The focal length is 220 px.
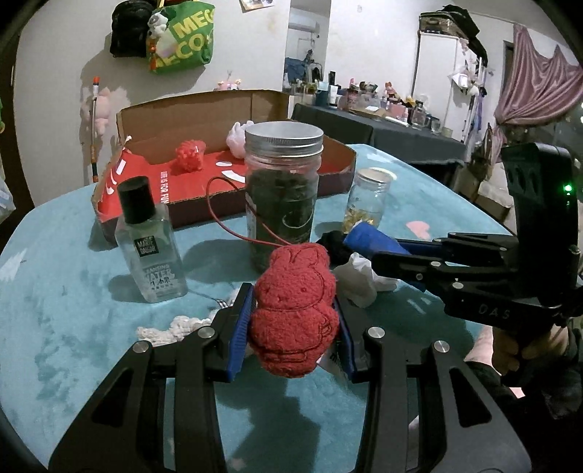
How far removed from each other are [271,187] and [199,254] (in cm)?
11.8

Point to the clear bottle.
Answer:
[151, 240]

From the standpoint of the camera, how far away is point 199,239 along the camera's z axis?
237 millimetres

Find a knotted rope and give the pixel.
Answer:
(171, 328)

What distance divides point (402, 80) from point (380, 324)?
2.150 m

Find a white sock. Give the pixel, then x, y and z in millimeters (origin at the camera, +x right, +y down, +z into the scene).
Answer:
(359, 280), at (60, 41, 183)

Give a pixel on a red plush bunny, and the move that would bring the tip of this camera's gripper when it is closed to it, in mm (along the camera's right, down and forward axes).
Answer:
(294, 309), offset (2, -3, -41)

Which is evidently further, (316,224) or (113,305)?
(316,224)

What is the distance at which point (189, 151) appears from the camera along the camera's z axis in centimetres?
34.0

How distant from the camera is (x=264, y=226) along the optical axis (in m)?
0.171

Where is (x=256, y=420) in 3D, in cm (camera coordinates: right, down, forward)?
(-2.1, 11.9, 10.4)

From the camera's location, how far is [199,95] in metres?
0.366

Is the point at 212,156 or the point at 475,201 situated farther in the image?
the point at 475,201

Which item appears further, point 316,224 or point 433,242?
point 316,224

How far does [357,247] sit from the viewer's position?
0.166 metres

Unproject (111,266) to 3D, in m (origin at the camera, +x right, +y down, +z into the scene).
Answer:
(-0.194, 0.037, 0.187)

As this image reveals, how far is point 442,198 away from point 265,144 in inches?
16.95

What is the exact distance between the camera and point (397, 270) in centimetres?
14.2

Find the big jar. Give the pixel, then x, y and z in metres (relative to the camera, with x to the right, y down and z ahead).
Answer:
(282, 189), at (-0.004, -0.029, 0.152)

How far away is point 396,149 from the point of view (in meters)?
0.942

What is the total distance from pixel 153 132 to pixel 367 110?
1.164 m

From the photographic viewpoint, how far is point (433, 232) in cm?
28.8
